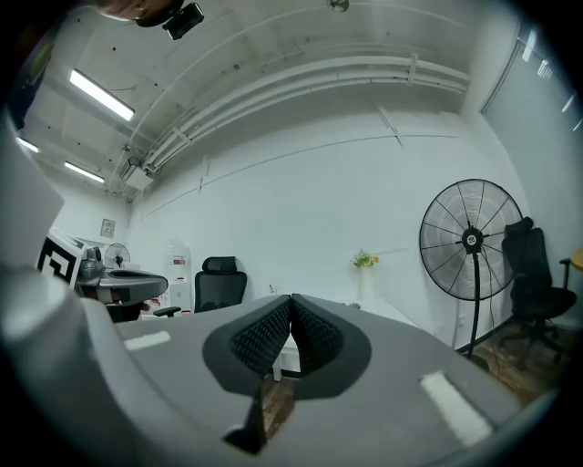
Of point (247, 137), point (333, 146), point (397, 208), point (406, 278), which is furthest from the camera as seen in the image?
point (247, 137)

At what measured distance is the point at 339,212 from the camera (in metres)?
1.03

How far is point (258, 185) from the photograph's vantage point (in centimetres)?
133.0

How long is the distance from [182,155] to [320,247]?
317.7 cm

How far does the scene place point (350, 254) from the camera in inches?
37.46

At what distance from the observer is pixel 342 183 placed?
3.512ft

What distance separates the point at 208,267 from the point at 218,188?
3.118 feet

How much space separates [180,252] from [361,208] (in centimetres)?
195.5

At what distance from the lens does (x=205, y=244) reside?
141.3cm

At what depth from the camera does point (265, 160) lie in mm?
1376

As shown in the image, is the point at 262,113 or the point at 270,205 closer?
the point at 270,205

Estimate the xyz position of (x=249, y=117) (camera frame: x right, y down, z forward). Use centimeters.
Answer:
(-64.9, -172.8, 170.0)

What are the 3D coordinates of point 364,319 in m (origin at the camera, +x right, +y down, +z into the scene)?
(0.042, 0.051, 0.065)

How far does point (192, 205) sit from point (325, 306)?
2.11 metres

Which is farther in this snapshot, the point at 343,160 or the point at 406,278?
the point at 343,160

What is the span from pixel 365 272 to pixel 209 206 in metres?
1.75

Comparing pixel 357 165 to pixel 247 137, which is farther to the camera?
pixel 247 137

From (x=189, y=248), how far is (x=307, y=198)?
1558mm

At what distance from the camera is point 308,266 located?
3.374ft

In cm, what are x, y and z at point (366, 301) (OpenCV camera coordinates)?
(51.6, 49.0, 81.8)

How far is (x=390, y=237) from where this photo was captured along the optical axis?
2.884 feet

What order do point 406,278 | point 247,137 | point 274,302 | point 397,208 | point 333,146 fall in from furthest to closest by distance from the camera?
point 247,137 > point 333,146 > point 397,208 > point 406,278 > point 274,302

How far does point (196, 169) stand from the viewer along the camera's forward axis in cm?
181.3
